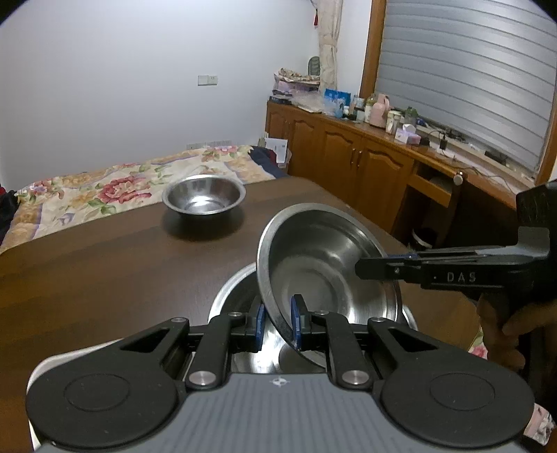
How far does the camera sit from the tilted steel bowl @ (313,258)?
A) 55.8 centimetres B) 12.4 centimetres C) 20.5 centimetres D) 33.8 centimetres
C
Checking: how far is the point at (282,160) from the tilted steel bowl @ (313,258)?
A) 195.6 centimetres B) 562.4 centimetres C) 331.7 centimetres D) 953.5 centimetres
A
Along the viewing direction, how far away is the point at (497,176)?
A) 104.7 centimetres B) 167.1 centimetres
A
Tell me how far it is between the point at (271,172) and the point at (133,241).
A) 99.9 centimetres B) 190.8 centimetres
A
Quick check: how far is the point at (423,203) from the point at (228,41)?
A) 187.9 centimetres B) 46.2 centimetres C) 93.1 centimetres D) 22.9 centimetres
A
